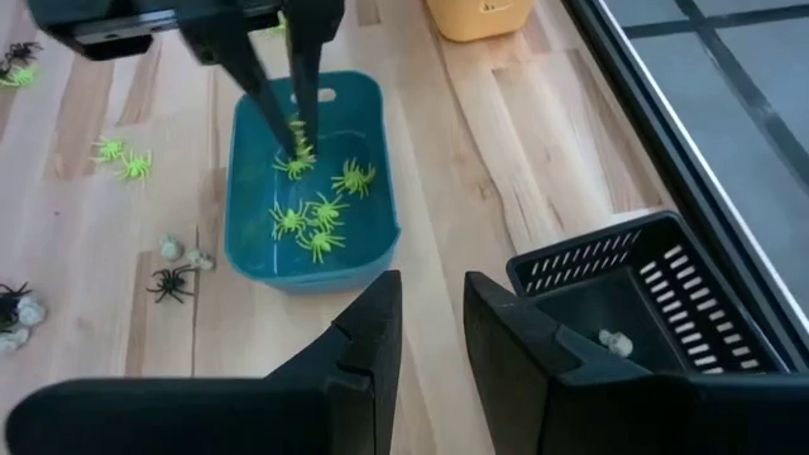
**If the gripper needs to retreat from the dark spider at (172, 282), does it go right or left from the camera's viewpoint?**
Right

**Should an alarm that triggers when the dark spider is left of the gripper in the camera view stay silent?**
No

